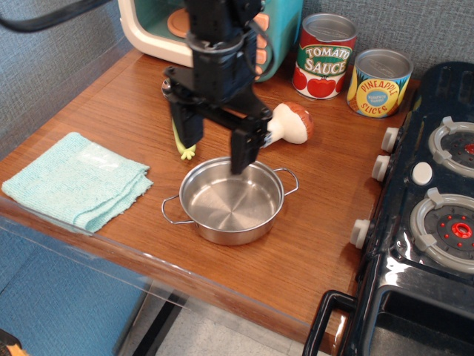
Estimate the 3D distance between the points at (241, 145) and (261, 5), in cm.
10.0
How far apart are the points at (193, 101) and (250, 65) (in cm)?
5.5
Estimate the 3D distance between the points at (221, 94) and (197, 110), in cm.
4.3
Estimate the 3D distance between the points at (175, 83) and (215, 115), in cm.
4.6
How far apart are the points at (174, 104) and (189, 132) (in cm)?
3.3
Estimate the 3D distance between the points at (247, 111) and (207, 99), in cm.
3.3
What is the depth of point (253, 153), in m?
0.373
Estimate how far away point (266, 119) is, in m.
0.320
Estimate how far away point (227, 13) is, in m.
0.288
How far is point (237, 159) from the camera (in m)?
0.353
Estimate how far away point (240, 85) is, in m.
0.341
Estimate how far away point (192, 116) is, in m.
0.382
